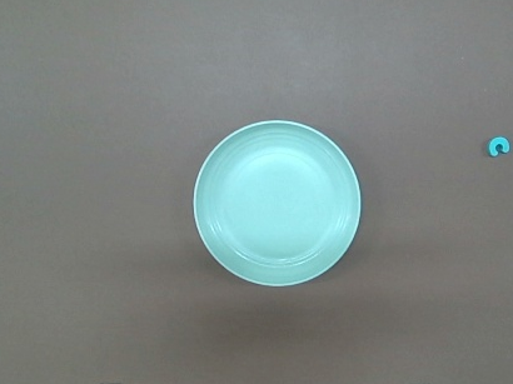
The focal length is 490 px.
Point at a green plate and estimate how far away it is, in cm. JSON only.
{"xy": [275, 203], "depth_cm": 59.1}
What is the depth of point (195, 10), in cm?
56.2
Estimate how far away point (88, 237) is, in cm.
59.9
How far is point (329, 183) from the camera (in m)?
0.587
